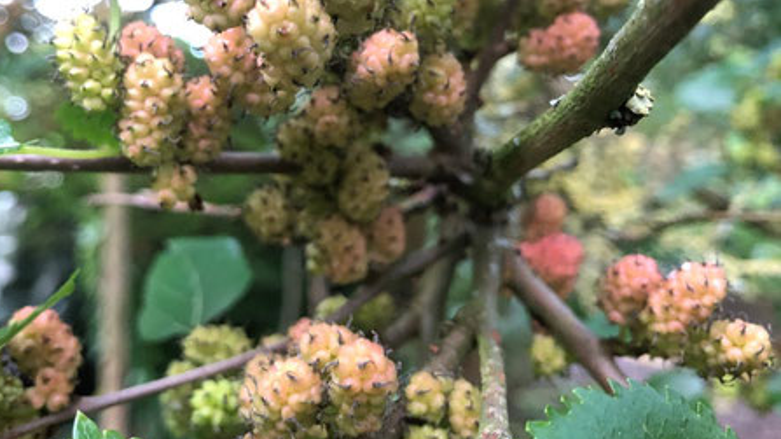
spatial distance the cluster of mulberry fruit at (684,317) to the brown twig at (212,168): 88 mm
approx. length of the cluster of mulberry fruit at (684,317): 34 mm
